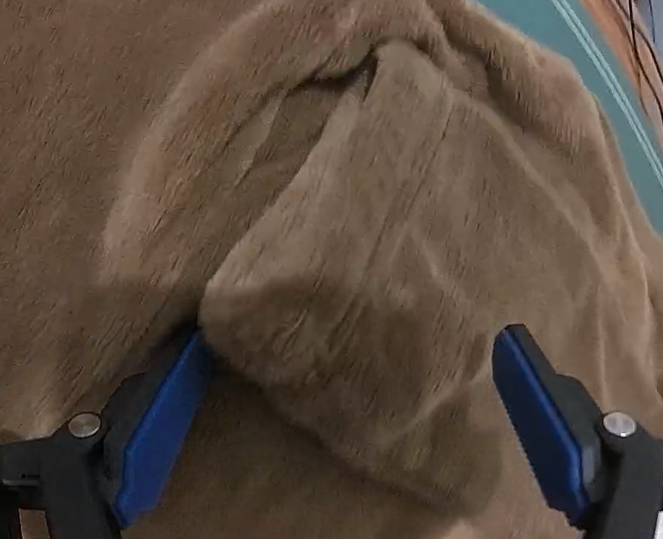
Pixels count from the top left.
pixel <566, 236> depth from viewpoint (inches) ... 6.9
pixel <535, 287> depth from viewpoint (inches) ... 6.5
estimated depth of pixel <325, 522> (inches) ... 5.2
